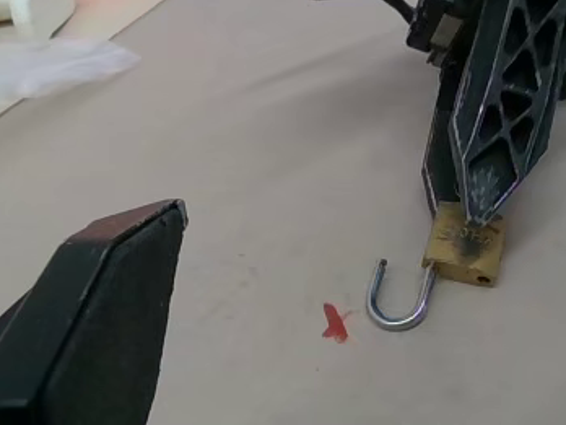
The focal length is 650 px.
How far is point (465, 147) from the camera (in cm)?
18.7
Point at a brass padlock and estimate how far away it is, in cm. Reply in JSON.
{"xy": [464, 253], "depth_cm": 19.8}
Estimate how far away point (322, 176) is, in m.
0.246
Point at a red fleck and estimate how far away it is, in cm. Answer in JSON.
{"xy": [337, 323], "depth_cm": 19.1}
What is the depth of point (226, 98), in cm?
30.1
